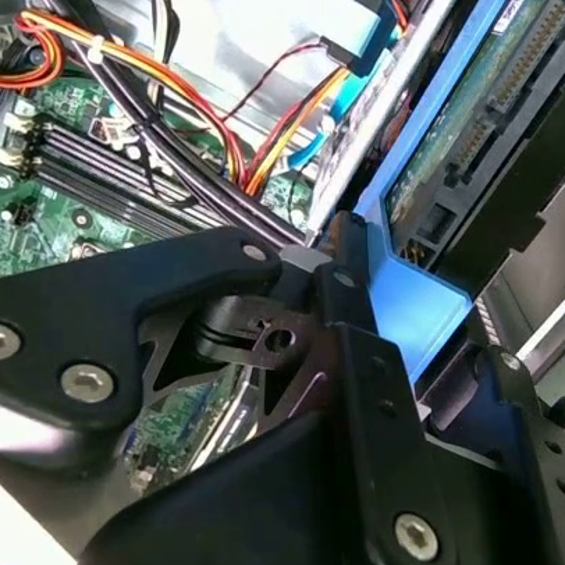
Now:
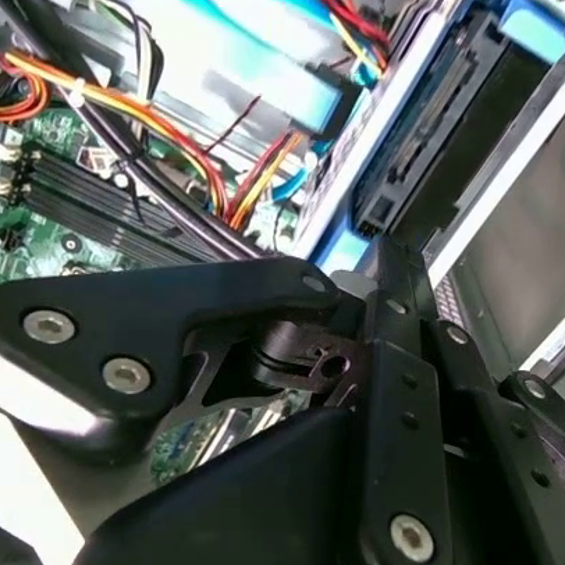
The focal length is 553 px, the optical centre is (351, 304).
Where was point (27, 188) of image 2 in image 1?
[38, 161]
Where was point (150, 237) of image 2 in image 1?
[161, 210]
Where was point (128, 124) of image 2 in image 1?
[145, 87]
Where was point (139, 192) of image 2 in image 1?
[153, 163]
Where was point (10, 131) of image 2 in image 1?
[21, 102]
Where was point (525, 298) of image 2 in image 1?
[543, 265]
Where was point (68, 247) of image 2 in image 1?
[79, 222]
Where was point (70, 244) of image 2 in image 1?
[80, 219]
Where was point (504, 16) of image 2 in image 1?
out of view
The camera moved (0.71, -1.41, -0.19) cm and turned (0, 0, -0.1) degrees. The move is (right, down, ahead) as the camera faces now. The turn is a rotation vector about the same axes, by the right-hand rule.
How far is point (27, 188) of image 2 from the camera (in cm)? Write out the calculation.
In image 1: (38, 161)
Lens distortion: small
Corrected for the turn = (38, 161) rotated by (0, 0, 0.1) degrees = (38, 160)
Shift in y = 160 - 188 = -28 px
Pixels from centre = 160 - 304 = -144 px
Depth = (focal length * move down - pixels from centre * move ahead) / shift = (553 * (-1.41) - (-144) * (-0.19)) / (-28) = (-779.73 - 27.36) / (-28) = -807.09 / (-28) = 28.8 cm
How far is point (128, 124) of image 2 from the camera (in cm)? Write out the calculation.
In image 1: (145, 87)
Lens distortion: small
Corrected for the turn = (145, 87) rotated by (0, 0, 0.1) degrees = (145, 87)
Shift in y = 87 - 124 = -37 px
Pixels from centre = 87 - 304 = -217 px
Depth = (focal length * move down - pixels from centre * move ahead) / shift = (553 * (-1.41) - (-217) * (-0.19)) / (-37) = (-779.73 - 41.23) / (-37) = -820.96 / (-37) = 22.2 cm
